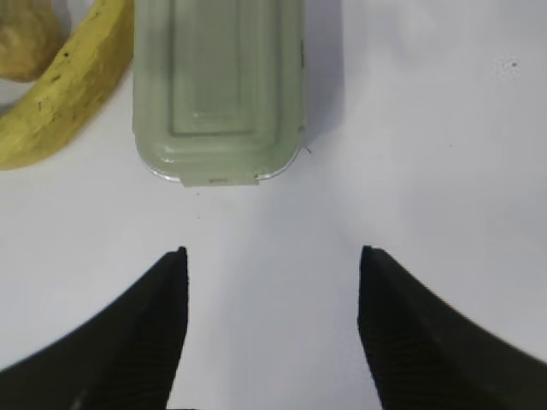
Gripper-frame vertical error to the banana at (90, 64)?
Up by 1.3 inches.
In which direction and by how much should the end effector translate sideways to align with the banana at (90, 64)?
Left by 4.7 inches.
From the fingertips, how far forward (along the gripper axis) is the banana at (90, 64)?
7.8 inches.
